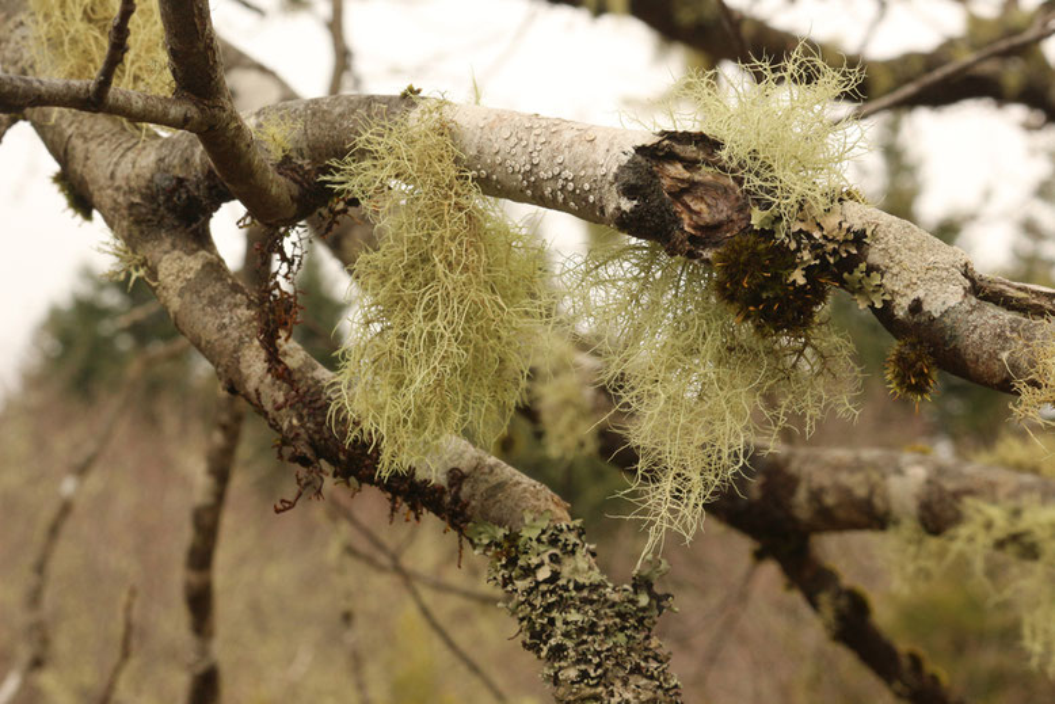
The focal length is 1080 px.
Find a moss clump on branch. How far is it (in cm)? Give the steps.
Position in the image: (434, 297)
Edges: (423, 102), (426, 463)
Apparent size = √((426 − 423)² + (463 − 102)²) = 361 px
Real size ≈ 12.5 cm
Distance = focal length × real size ÷ apparent size = 1080 × 12.5 ÷ 361 = 37.4 cm
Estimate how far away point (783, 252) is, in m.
0.341
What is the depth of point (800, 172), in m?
0.347
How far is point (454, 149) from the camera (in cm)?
37.3
